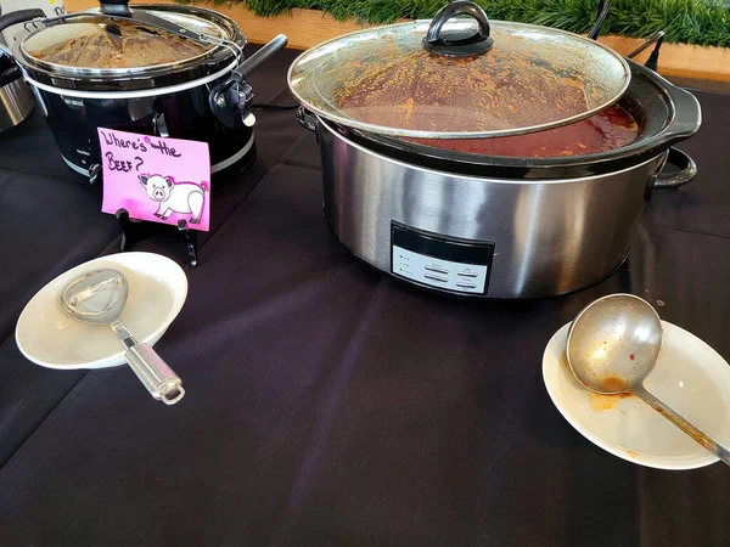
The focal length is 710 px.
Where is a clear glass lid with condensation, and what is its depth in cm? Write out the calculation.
Position in the image: (119, 41)
Endpoints: (22, 46), (226, 37)
Size in pixels = sqrt((226 - 22)**2 + (46 - 37)**2) = 204 px
Real size ~ 23.6 cm
Distance from the camera = focal length * real size / size in pixels = 710 * 23.6 / 204 = 82.1 cm
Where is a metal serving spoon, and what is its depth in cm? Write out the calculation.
Position in the image: (624, 355)
Endpoints: (584, 308), (728, 464)
Size in pixels = sqrt((728 - 584)**2 + (464 - 308)**2) = 212 px
Real size ~ 19.2 cm
Distance from the camera = focal length * real size / size in pixels = 710 * 19.2 / 212 = 64.3 cm
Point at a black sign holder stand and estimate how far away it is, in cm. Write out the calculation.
Position in the image: (153, 229)
Endpoints: (117, 220), (196, 246)
Size in pixels = sqrt((196 - 117)**2 + (246 - 220)**2) = 83 px
Real size ~ 9.8 cm
Distance from the camera = focal length * real size / size in pixels = 710 * 9.8 / 83 = 83.8 cm
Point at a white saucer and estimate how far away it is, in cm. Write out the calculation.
Position in the image: (94, 339)
Endpoints: (20, 349), (186, 277)
Size in pixels = sqrt((186 - 20)**2 + (349 - 277)**2) = 181 px
Real size ~ 17.6 cm
Distance from the camera = focal length * real size / size in pixels = 710 * 17.6 / 181 = 69.0 cm
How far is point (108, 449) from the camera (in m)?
0.629
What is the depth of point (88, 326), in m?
0.690
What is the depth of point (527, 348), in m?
0.714
